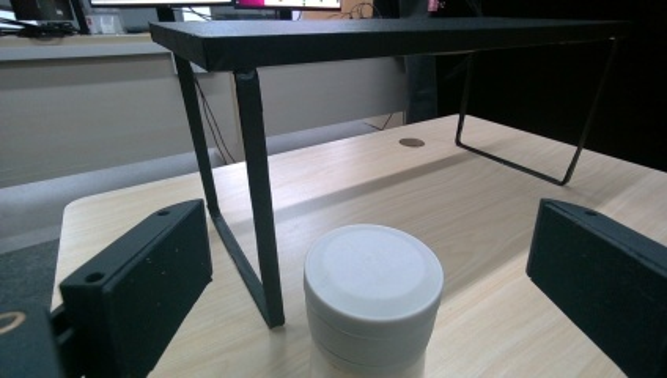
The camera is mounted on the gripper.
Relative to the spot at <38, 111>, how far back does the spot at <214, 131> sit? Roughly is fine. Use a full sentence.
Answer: Depth-wise, the spot at <214, 131> exceeds the spot at <38, 111> by 0.4 m.
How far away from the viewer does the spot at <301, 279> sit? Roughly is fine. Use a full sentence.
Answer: The camera's distance to the spot at <301, 279> comes out to 0.3 m.
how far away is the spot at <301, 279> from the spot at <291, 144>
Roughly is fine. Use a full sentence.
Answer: Going straight from the spot at <291, 144> to the spot at <301, 279> covers 1.6 m.
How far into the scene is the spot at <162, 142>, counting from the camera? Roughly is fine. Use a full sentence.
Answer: Relative to the camera, the spot at <162, 142> sits at a depth of 1.5 m.
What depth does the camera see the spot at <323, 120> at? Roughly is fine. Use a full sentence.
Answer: As far as I can tell, the spot at <323, 120> is 2.0 m from the camera.
